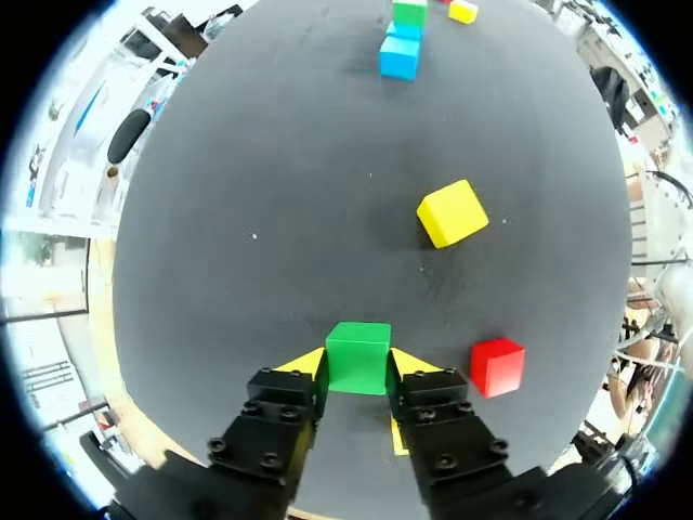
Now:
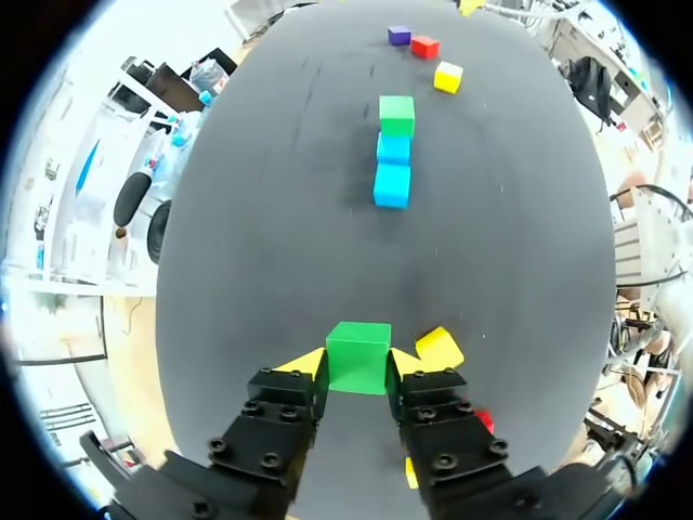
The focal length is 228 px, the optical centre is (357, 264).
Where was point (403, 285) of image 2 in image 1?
[404, 145]
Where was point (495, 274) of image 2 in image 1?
[512, 160]
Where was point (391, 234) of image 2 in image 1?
[394, 99]
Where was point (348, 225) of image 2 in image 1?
[346, 89]
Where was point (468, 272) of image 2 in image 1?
[481, 148]
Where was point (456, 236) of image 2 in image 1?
[467, 113]
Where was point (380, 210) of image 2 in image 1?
[384, 80]
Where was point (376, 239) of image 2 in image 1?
[376, 101]
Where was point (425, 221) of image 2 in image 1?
[432, 94]
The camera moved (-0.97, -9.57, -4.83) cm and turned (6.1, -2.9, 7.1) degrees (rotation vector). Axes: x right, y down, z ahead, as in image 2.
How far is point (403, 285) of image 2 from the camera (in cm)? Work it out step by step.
Same point in image 1: (404, 145)
Lens distortion: too large to triangulate
Depth by eye ≈ 20.5 cm
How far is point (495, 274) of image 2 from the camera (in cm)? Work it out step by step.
Same point in image 1: (512, 160)
Lens distortion: too large to triangulate
Depth by eye ≈ 19.2 cm
